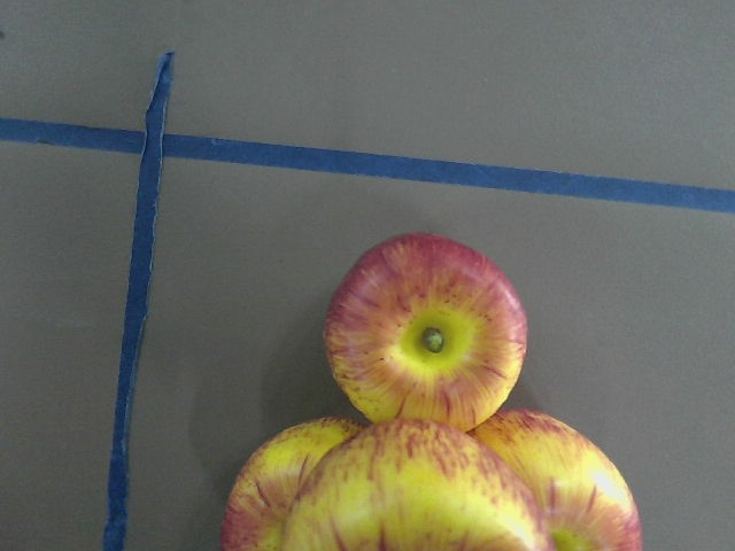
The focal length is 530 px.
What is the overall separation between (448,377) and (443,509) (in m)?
0.046

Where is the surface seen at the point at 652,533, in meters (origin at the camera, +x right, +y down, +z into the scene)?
(0.123, 0.110, 0.230)

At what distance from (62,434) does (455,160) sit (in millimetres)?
208

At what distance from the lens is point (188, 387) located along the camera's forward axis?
231 mm

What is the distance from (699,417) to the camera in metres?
0.230

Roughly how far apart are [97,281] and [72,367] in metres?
0.039

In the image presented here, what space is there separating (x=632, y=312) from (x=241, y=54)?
20.3cm

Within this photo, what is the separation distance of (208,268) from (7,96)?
11.6 centimetres

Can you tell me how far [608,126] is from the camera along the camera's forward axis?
0.759 feet

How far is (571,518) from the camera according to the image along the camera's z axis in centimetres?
16.9

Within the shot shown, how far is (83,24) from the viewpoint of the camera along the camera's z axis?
0.232 meters

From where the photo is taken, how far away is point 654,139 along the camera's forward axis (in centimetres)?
23.1

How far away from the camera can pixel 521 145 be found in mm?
231

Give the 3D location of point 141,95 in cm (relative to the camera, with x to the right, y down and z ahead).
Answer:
(-9.8, -8.0, 23.2)

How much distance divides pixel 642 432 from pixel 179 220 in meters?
0.220

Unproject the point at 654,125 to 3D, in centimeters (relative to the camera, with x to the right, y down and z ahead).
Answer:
(12.4, -6.6, 23.1)

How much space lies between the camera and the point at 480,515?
0.130 m

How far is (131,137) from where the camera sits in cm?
23.2
